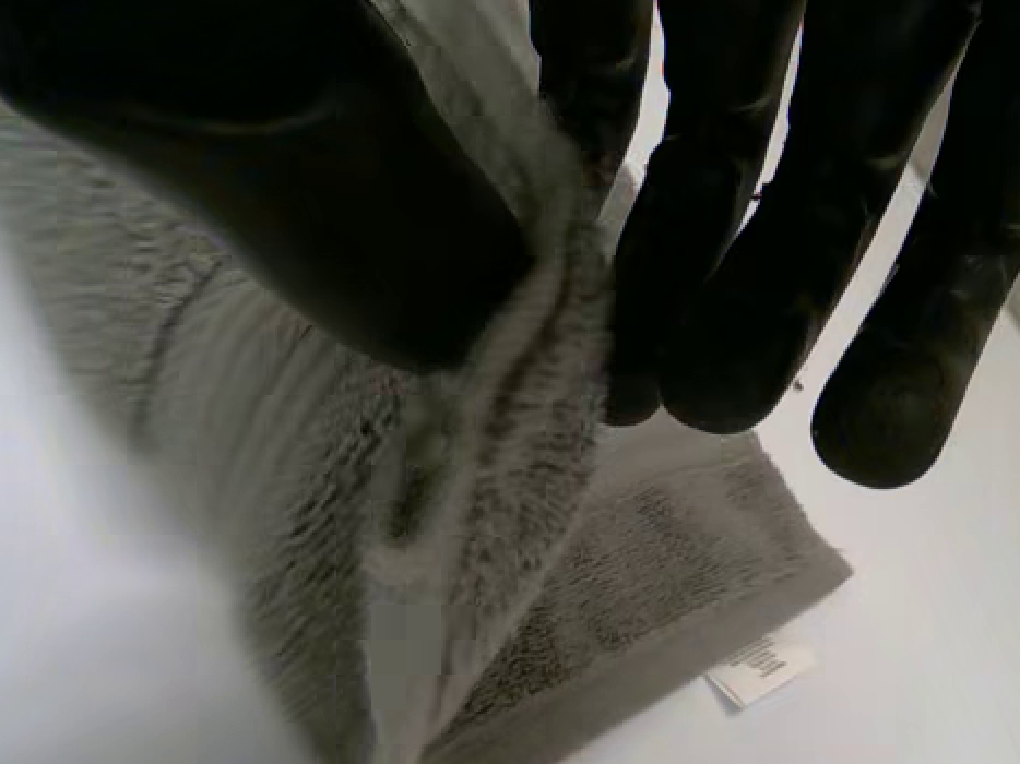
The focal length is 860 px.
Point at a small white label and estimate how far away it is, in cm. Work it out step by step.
Position in the image: (758, 671)
Edge pixels: (747, 646), (775, 690)
Apparent size = sqrt((775 - 747)**2 + (690 - 646)**2) = 52 px
Real size ~ 1.9 cm
Depth = focal length * real size / apparent size = 860 * 1.9 / 52 = 31.4 cm
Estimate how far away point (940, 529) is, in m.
0.452
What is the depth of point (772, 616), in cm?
34.3
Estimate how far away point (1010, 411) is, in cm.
58.1
